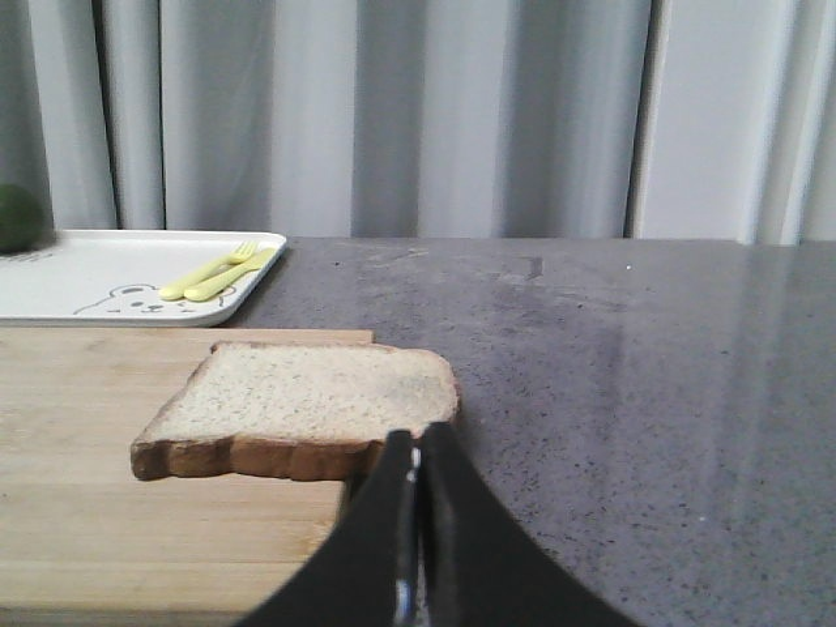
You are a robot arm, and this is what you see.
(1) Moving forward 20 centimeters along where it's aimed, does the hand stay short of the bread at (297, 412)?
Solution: no
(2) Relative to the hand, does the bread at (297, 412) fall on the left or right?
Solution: left
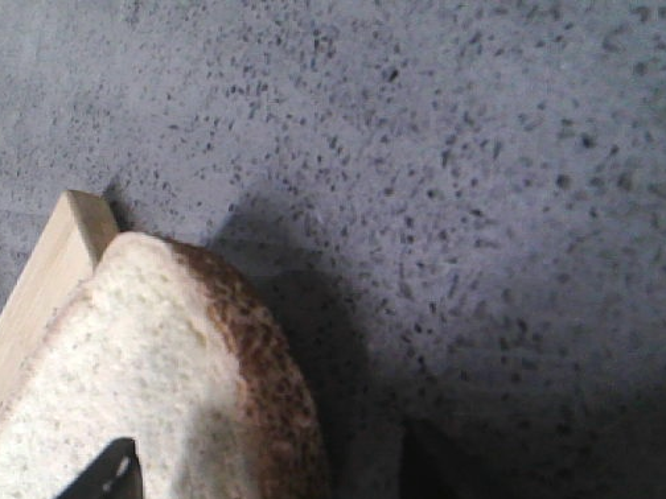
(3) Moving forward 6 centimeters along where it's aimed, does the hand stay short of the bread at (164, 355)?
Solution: no
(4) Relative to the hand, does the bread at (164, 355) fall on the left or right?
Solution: left
